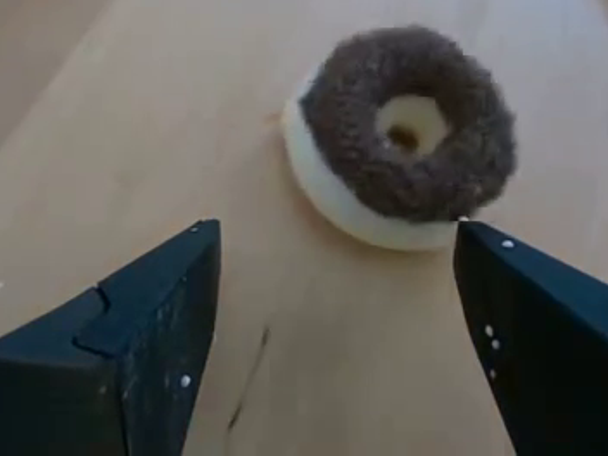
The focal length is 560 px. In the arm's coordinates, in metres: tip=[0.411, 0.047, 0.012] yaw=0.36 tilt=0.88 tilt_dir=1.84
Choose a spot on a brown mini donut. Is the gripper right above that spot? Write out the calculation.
Brown mini donut: at (405, 158)
Spot straight below the gripper: (311, 276)
Error right in the picture ≈ 0.015 m
Error up in the picture ≈ 0.018 m
Picture right, in the arm's axes = (cos(yaw), sin(yaw)) = (cos(0.36), sin(0.36)) = (0.936, 0.352)
Picture up, in the arm's axes = (-sin(yaw), cos(yaw)) = (-0.352, 0.936)
Move = error right × picture right + error up × picture up = 0.015 × (0.936, 0.352) + 0.018 × (-0.352, 0.936) = (0.008, 0.022) m
Target = tip + move = (0.411, 0.047) + (0.008, 0.022) = (0.419, 0.069) m
Length of the move = √(0.008² + 0.022²) = 0.023 m
Lined up (within 0.02 m)? 0.023 ≥ 0.02, so no
